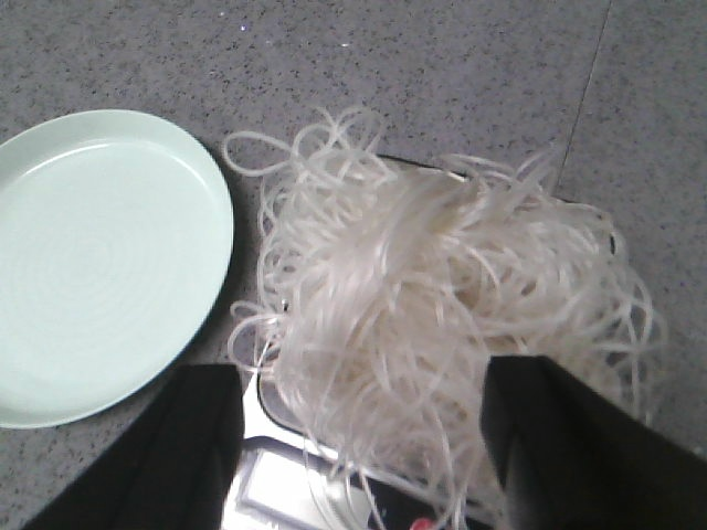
Measured in 3D, the distance from the spot at <277, 214> to the spot at <170, 129> is 3.3 in.
The estimated depth of the spot at <170, 129> from the camera is 13.0 in.
Comparing how far the spot at <140, 391> and the spot at <518, 412> are from the camera, the nearer is the spot at <518, 412>.
